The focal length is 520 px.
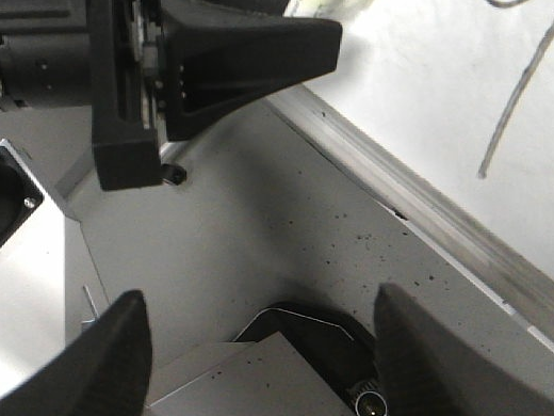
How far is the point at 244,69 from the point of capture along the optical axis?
19.5cm

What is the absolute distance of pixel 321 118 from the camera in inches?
10.20

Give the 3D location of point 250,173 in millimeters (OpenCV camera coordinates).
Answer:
(-67, -89, 1326)

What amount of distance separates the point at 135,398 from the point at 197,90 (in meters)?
0.12

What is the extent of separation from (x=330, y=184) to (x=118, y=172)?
1.10m

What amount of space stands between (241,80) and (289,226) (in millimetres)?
1062

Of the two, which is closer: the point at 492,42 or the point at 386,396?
the point at 386,396

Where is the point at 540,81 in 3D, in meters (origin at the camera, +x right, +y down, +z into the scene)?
(0.089, -0.043, 0.179)

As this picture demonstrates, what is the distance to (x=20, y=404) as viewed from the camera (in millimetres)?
72

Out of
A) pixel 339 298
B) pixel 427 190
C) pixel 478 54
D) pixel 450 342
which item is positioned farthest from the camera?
pixel 339 298

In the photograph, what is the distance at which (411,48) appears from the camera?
0.684ft

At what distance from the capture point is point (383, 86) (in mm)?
226

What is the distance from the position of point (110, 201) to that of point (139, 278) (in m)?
0.25

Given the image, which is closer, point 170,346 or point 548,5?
point 548,5

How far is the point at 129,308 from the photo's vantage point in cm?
10.1

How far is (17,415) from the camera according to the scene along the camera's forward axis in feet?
0.23

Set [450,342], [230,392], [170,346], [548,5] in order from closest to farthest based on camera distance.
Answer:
[450,342]
[548,5]
[230,392]
[170,346]

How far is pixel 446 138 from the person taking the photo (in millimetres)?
213

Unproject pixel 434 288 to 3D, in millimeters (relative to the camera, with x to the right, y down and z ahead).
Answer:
(318, 162, 1083)

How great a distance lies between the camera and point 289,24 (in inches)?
7.32

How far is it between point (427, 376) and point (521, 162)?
0.14 meters

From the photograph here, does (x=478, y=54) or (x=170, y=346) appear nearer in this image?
(x=478, y=54)

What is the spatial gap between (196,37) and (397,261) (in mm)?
1020
